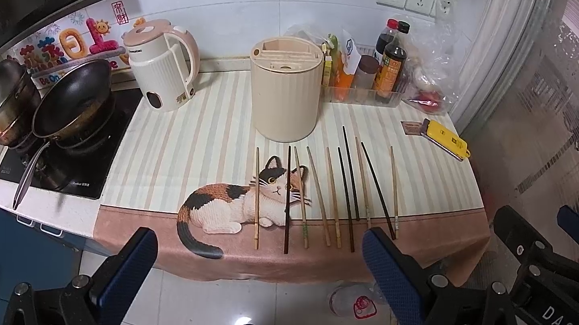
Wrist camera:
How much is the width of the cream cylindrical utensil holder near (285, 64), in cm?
14 centimeters
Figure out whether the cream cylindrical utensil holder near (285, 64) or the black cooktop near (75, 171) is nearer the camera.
the cream cylindrical utensil holder
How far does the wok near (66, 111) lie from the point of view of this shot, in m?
0.61 meters
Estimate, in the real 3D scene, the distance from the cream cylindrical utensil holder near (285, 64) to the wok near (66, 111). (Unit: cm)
70 centimeters
